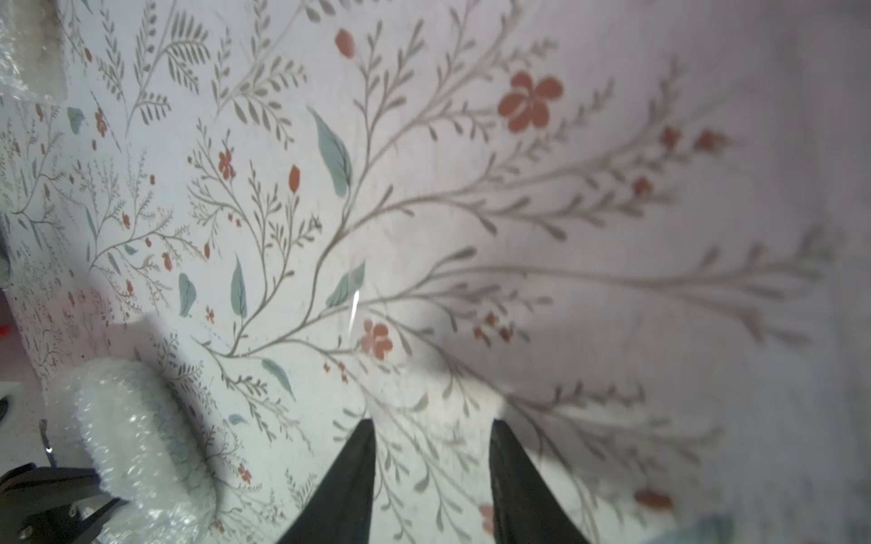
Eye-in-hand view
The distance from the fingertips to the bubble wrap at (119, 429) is 226 millimeters.
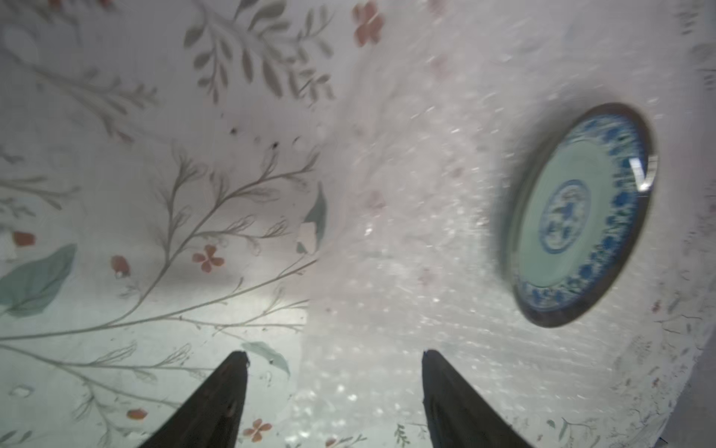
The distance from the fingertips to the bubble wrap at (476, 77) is 140 millimeters.
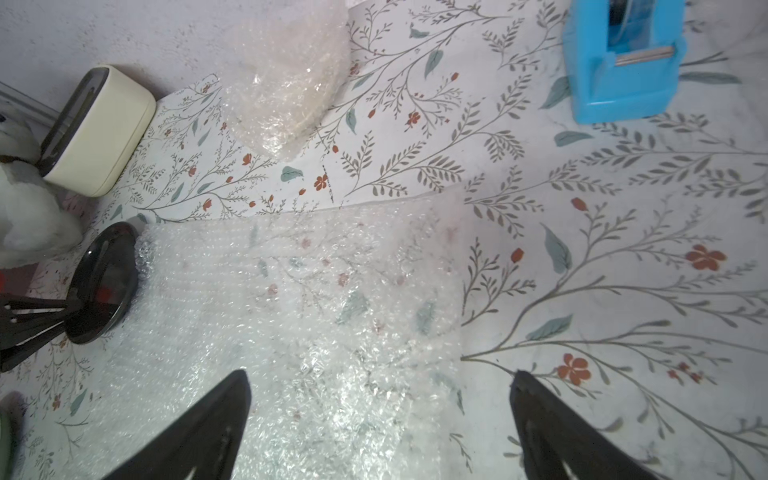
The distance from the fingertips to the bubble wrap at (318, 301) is 153 millimeters.
